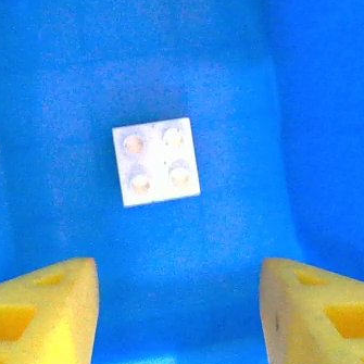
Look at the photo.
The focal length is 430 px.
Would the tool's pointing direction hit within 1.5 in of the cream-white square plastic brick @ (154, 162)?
yes
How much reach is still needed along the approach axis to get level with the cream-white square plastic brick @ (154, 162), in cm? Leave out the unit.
7.9
